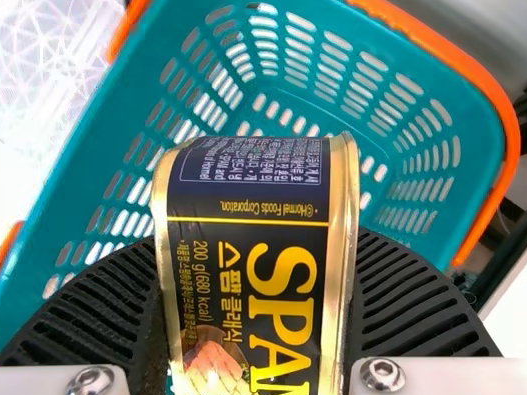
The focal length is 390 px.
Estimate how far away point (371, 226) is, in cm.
43.3
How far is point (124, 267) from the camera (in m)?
0.105
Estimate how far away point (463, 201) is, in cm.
26.3
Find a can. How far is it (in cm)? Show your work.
Pixel: (254, 212)
Edges: (163, 291), (351, 291)
Span in the image = 351 - 163 = 188 px
Real span ~ 4.7 cm
Distance = focal length * real span / span in the image = 390 * 4.7 / 188 = 9.8 cm
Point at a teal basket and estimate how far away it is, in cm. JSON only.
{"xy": [212, 62], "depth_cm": 36.1}
